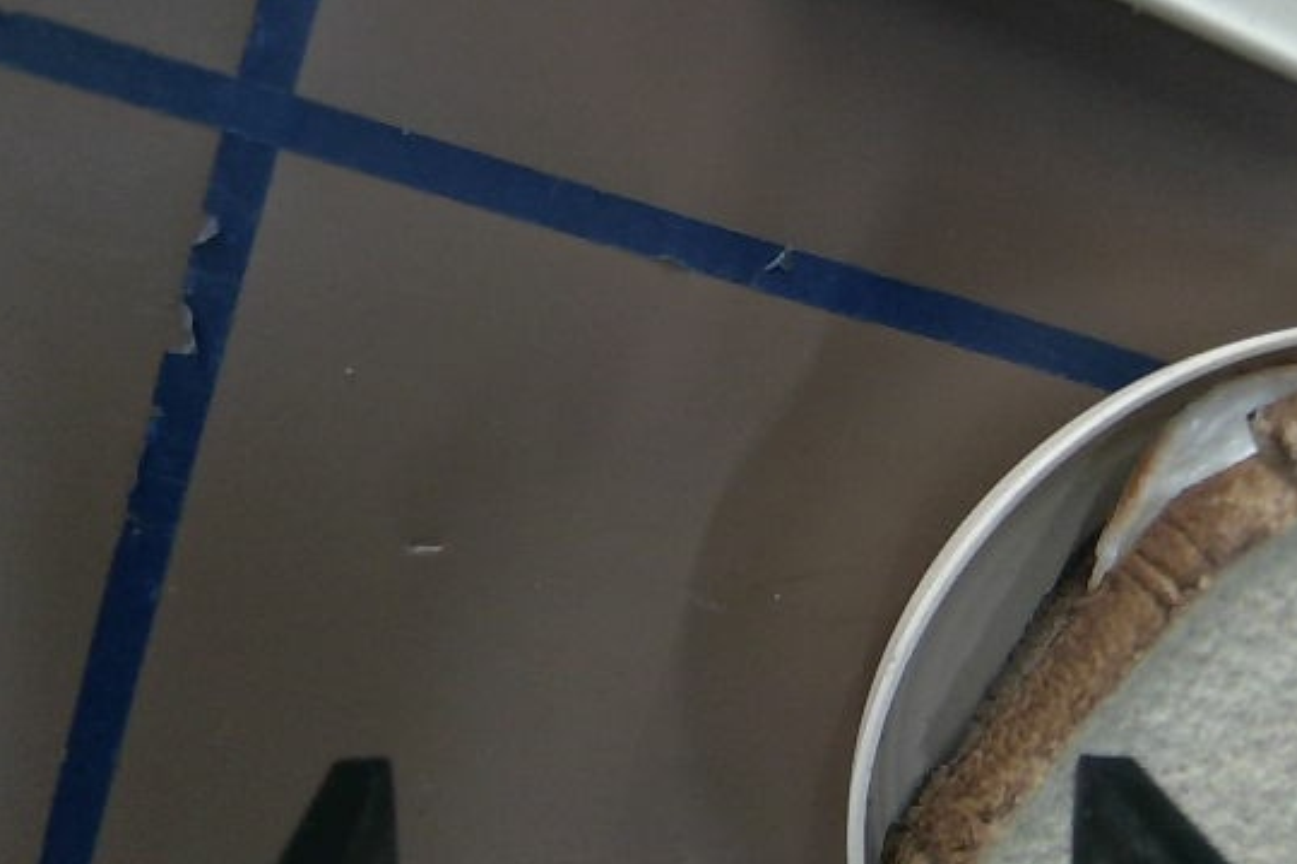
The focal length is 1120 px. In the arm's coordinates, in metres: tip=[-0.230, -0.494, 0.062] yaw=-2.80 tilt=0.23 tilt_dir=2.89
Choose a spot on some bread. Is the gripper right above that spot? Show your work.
Bread: pixel (1233, 653)
Spot straight below the gripper: (630, 580)
Error right in the image: about 0.107 m
Error up in the image: about -0.007 m
Image right, in the arm's axes = (cos(yaw), sin(yaw)) = (cos(-2.80), sin(-2.80)) = (-0.942, -0.335)
Image up, in the arm's axes = (-sin(yaw), cos(yaw)) = (0.335, -0.942)
Move = error right * image right + error up * image up = 0.107 * (-0.942, -0.335) + (-0.007) * (0.335, -0.942) = (-0.103, -0.029) m
Goal = tip + move = (-0.230, -0.494) + (-0.103, -0.029) = (-0.333, -0.523) m
Length of the move = sqrt((-0.103)^2 + (-0.029)^2) = 0.107 m
Lined up (within 0.02 m)? 0.107 >= 0.02, so no
